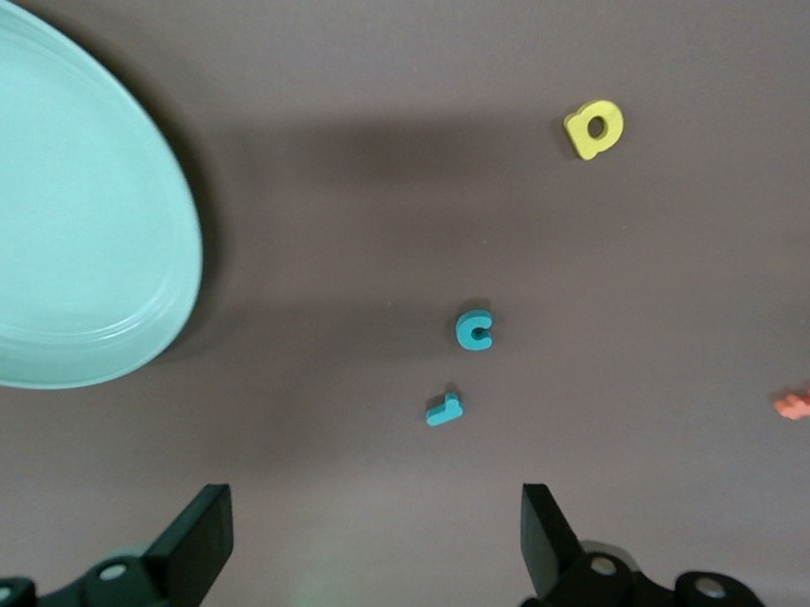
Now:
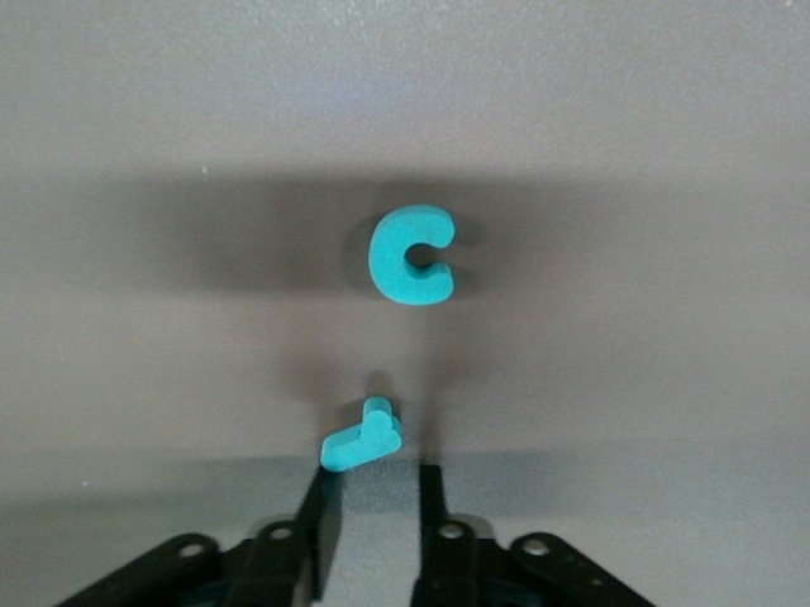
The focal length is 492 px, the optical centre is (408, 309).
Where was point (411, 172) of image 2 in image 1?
[473, 298]
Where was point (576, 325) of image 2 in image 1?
[547, 351]
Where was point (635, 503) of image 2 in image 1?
[584, 427]
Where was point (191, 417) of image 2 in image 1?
[376, 399]
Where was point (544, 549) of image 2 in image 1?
on the gripper
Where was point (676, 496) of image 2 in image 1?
[604, 423]
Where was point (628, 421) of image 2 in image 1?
[575, 390]
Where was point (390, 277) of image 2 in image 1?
[466, 340]
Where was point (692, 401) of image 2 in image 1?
[606, 379]
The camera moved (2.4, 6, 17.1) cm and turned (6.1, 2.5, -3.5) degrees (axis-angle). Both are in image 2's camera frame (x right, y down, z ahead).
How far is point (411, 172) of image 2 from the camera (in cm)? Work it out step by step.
Same point in image 1: (473, 298)
Lens distortion: small
Without the rotation = (473, 298) rotated by (-6.1, -2.5, 3.5) degrees = (450, 354)
Disparity in y = 354 - 172 = 182 px
Pixels from centre = 354 - 309 = 45 px
Depth = (focal length · move down - pixels from centre · move ahead) / disparity = (492 · 6 - 45 · 17.1) / 182 = (2952 - 769.5) / 182 = 2182.5 / 182 = 12.0 cm
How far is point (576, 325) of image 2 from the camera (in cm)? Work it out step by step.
Same point in image 1: (547, 351)
Lens distortion: small
Without the rotation = (547, 351) rotated by (-6.1, -2.5, 3.5) degrees = (522, 412)
Disparity in y = 412 - 325 = 87 px
Pixels from centre = 412 - 309 = 103 px
Depth = (focal length · move down - pixels from centre · move ahead) / disparity = (492 · 6 - 103 · 17.1) / 87 = (2952 - 1761.3) / 87 = 1190.7 / 87 = 13.7 cm
